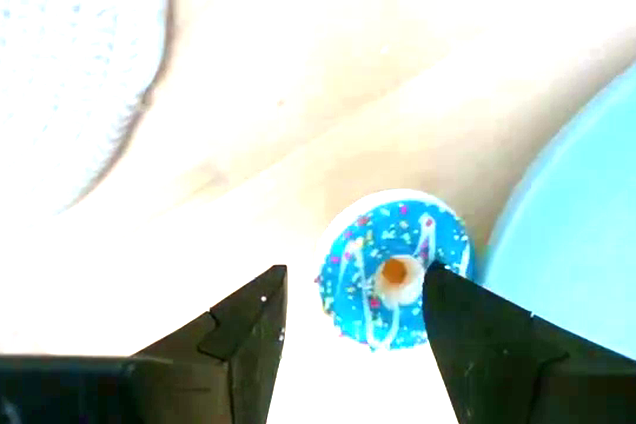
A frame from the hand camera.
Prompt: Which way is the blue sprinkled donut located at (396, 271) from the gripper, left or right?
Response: Right

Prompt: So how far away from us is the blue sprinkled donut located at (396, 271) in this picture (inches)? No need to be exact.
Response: 4 in

